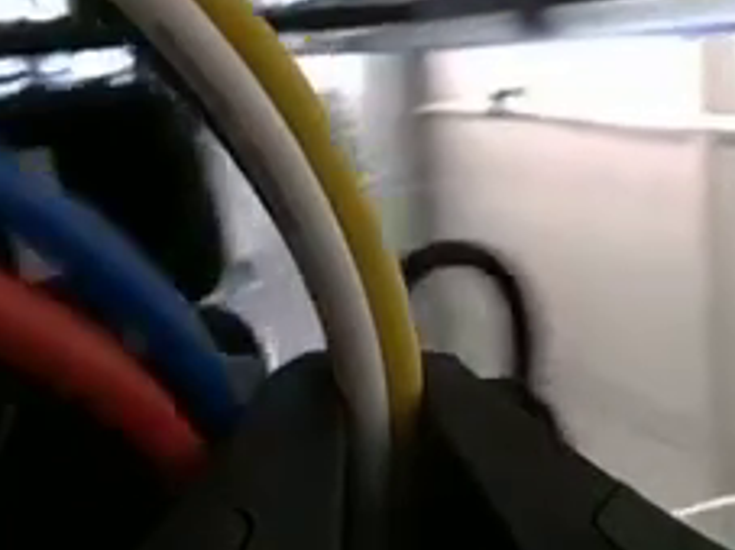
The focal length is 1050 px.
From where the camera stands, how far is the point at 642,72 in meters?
3.25

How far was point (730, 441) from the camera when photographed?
3266 millimetres

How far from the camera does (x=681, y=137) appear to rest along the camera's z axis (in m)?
3.17

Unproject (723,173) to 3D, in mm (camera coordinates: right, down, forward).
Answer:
(1008, -294, 3058)

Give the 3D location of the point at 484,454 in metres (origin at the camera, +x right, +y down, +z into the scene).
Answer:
(0.009, 0.013, 0.081)

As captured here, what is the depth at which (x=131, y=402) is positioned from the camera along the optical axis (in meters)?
0.09

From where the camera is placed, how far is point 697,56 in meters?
3.04

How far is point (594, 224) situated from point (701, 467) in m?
0.85

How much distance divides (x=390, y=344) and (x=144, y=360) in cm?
2.2

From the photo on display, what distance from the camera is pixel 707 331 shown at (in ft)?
10.71

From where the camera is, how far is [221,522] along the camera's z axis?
0.07 meters

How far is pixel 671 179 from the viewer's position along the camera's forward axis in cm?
324.3

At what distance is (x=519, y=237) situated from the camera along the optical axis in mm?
3992

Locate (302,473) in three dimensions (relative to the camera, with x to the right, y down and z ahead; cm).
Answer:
(-0.5, 1.4, 7.6)
